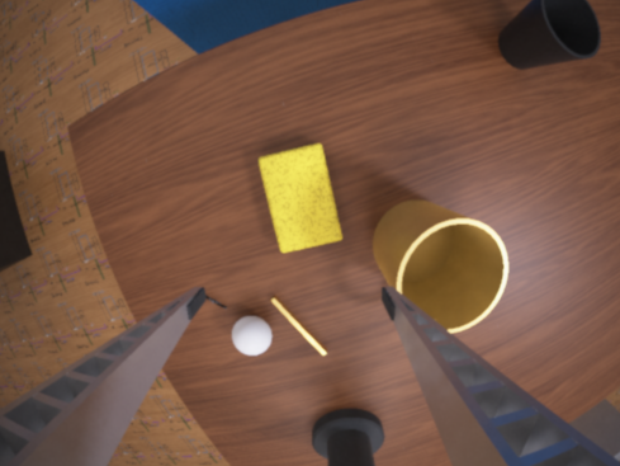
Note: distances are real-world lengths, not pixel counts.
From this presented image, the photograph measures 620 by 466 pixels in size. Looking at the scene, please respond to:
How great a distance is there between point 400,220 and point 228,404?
301mm

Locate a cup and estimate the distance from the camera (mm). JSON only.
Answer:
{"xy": [538, 37], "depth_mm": 192}

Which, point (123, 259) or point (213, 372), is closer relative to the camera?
point (123, 259)

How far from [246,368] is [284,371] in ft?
0.142

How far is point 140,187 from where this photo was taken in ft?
1.008

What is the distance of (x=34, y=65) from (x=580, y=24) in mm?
1777

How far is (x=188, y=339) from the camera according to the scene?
0.343 m

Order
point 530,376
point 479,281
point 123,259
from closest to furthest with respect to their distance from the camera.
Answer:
point 479,281 → point 123,259 → point 530,376

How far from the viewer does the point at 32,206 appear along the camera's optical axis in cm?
111.0

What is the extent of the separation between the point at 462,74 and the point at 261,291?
29.7cm

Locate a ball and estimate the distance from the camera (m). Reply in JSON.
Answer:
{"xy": [251, 335], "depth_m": 0.297}

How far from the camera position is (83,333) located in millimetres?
1232

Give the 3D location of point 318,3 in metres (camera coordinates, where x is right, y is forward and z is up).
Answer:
(0.018, 0.848, 0.712)

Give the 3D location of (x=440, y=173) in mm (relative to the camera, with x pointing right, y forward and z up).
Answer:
(126, 295, 56)

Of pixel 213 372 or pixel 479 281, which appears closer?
pixel 479 281

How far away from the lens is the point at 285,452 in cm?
38.0

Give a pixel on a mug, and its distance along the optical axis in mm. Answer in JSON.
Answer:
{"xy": [443, 263], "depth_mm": 311}

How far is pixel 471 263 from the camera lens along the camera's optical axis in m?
0.263

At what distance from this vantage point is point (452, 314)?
0.238 metres

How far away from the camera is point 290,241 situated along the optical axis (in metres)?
0.289

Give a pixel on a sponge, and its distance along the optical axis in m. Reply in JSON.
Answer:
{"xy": [301, 198], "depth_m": 0.281}
